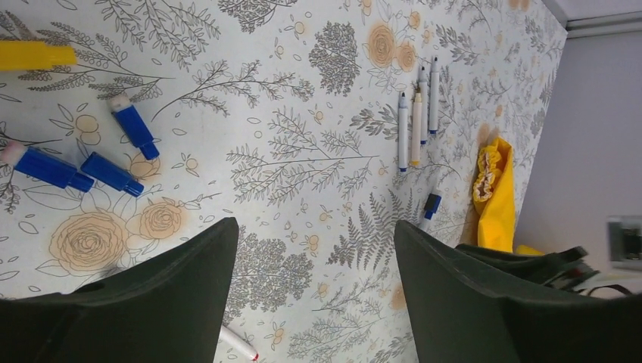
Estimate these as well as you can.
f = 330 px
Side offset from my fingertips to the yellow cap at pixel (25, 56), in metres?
left: 0.141 m
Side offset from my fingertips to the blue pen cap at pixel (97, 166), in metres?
left: 0.125 m
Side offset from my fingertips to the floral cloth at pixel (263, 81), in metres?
left: 0.043 m
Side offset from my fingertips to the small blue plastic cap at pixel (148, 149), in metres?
left: 0.106 m
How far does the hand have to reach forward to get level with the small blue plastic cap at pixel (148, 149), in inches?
approx. 2.5 in
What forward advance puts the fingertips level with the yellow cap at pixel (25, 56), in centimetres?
approx. 6.5 cm
